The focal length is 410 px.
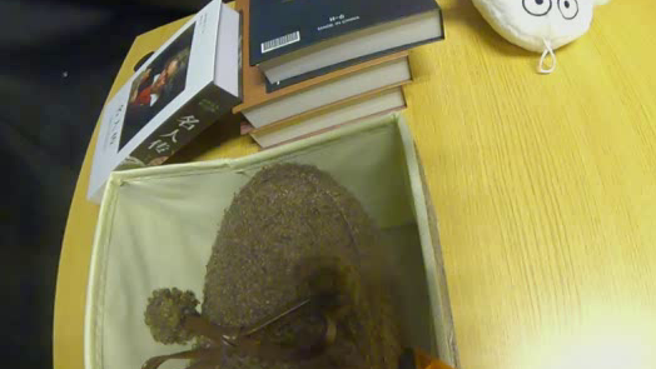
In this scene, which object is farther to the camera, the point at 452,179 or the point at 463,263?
the point at 452,179

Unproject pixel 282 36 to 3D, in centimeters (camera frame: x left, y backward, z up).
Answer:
(4.3, -33.3, 14.5)

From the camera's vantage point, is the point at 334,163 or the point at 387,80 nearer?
the point at 334,163

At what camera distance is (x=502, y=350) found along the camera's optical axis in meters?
0.27

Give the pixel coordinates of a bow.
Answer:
[224, 340]

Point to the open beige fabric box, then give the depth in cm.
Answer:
(130, 250), 24.3 cm

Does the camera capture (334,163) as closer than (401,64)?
Yes

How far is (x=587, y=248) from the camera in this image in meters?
0.28

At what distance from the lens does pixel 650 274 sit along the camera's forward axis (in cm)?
24.7

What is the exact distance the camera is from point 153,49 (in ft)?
2.13

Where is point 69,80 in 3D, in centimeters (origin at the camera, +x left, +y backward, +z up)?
(58.5, -75.5, 26.0)

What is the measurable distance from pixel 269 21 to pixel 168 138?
16.1 centimetres

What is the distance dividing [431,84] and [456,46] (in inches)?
2.79

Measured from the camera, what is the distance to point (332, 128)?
410 millimetres

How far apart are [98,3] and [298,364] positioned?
0.80 m

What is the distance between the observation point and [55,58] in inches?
27.21

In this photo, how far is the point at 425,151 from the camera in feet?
1.23

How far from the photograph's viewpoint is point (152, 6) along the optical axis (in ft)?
2.13

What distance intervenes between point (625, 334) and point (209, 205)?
33.0 cm
